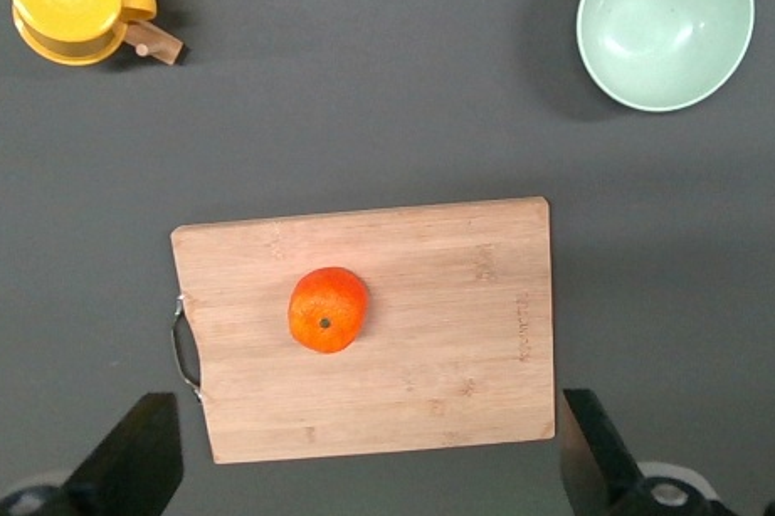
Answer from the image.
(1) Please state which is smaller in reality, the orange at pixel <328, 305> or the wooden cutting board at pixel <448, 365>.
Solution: The orange.
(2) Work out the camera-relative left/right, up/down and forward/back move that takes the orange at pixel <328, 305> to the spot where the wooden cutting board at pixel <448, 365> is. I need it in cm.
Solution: Right 10.0 cm, down 6.9 cm, forward 7.3 cm.
